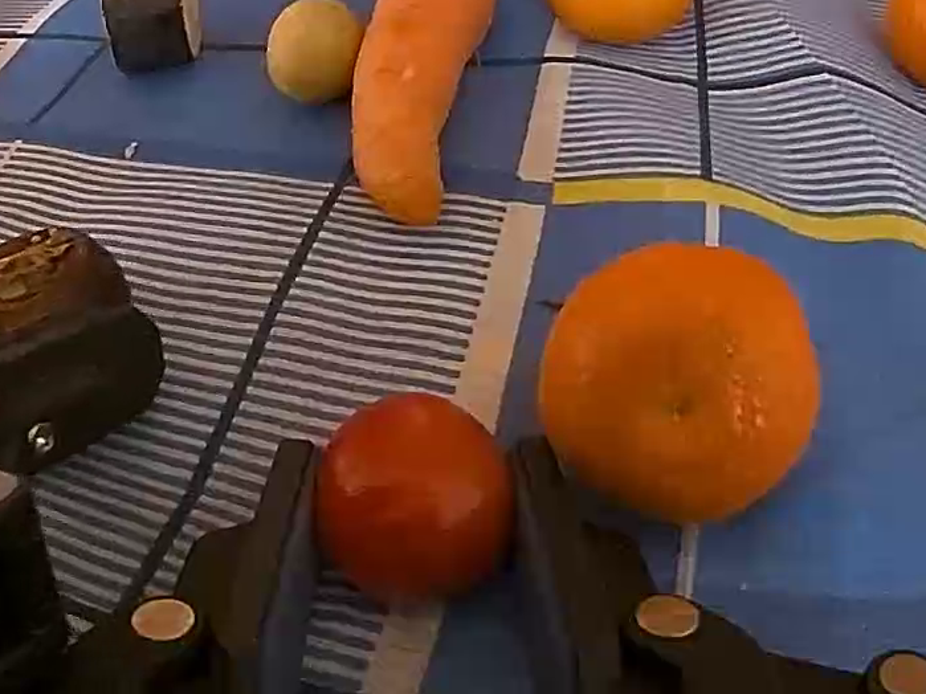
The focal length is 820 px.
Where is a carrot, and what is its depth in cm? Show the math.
Position in the image: (431, 12)
Opposite edges: (359, 51), (459, 78)
Apparent span = √((459 - 359)² + (78 - 51)²) = 104 px
True span ≈ 2.4 cm
Distance = focal length × true span / apparent span = 820 × 2.4 / 104 = 18.9 cm
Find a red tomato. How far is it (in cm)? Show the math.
Position in the image: (416, 502)
Opposite edges: (315, 504), (512, 488)
Apparent span = √((512 - 315)² + (504 - 488)²) = 198 px
True span ≈ 2.7 cm
Distance = focal length × true span / apparent span = 820 × 2.7 / 198 = 11.2 cm
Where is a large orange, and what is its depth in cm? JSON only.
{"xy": [681, 364], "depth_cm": 9.8}
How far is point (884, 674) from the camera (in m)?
0.064
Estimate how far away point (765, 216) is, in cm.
15.7
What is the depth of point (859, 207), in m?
0.156
